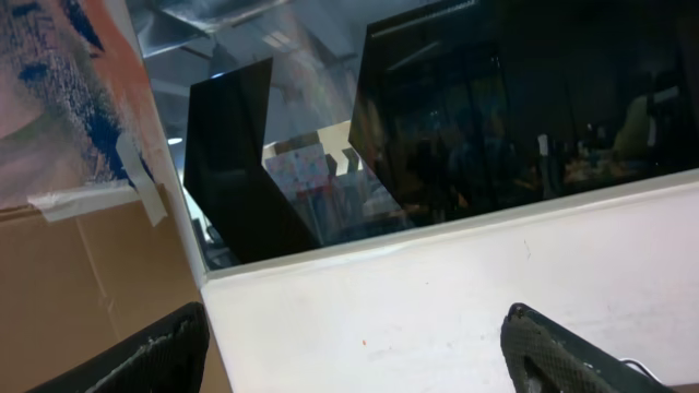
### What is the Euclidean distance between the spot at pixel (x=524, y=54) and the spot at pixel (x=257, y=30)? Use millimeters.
552 millimeters.

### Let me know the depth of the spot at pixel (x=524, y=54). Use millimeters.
672 millimeters.

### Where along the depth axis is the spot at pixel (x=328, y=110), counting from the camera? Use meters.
0.762 meters.

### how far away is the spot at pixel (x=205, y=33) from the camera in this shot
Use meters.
0.790 meters.

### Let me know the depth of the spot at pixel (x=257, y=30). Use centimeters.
76.7 centimeters.

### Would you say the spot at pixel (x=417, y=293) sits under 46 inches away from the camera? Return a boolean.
True

